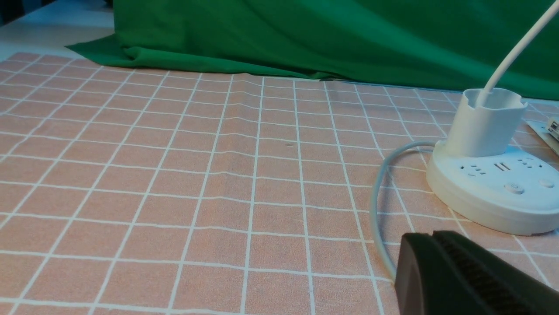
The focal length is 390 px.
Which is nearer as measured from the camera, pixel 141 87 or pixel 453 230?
pixel 453 230

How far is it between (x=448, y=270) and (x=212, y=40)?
0.561 metres

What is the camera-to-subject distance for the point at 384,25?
1.932 feet

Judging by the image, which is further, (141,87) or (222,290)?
(141,87)

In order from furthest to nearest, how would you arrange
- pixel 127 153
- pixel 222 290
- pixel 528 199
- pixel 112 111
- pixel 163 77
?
pixel 163 77 > pixel 112 111 > pixel 127 153 > pixel 528 199 > pixel 222 290

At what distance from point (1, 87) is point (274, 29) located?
368 mm

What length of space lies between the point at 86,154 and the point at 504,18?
591 millimetres

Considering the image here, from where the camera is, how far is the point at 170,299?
0.264 meters

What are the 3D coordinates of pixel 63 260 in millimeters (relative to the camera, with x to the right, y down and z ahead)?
(-155, 69, 282)

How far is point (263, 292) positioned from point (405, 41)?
467 millimetres

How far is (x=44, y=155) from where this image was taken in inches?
15.17

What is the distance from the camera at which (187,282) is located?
10.88 inches

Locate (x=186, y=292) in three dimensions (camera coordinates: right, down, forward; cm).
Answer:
(-6.5, 8.9, 27.0)

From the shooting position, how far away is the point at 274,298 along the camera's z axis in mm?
272

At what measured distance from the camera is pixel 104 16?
78.0 cm

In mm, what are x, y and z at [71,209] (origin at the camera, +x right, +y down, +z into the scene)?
(-172, 39, 325)

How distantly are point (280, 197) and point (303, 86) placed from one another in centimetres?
26.7

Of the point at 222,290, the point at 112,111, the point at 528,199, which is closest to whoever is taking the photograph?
the point at 222,290

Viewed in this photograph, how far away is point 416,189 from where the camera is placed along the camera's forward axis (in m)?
0.393

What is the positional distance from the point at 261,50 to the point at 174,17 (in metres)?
0.135

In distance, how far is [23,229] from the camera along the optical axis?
303mm

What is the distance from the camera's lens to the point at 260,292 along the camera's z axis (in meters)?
0.275

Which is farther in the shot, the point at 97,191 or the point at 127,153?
the point at 127,153
